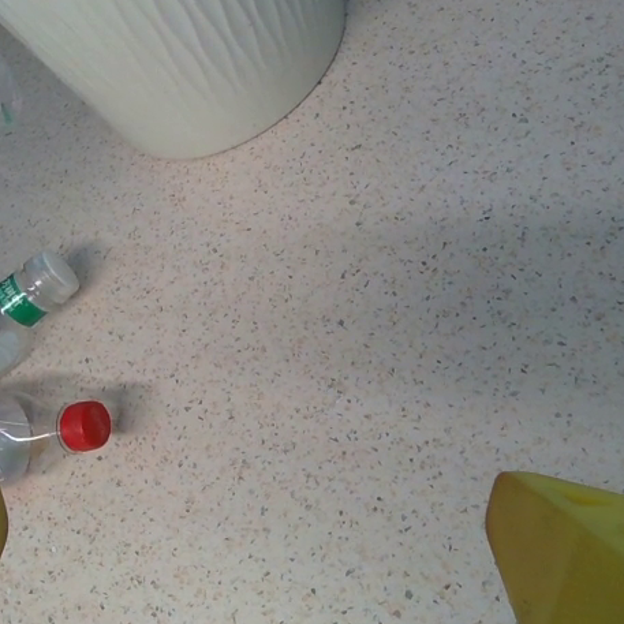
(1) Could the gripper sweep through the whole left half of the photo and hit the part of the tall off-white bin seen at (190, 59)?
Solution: yes
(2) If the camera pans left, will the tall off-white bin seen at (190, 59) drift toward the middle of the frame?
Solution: yes
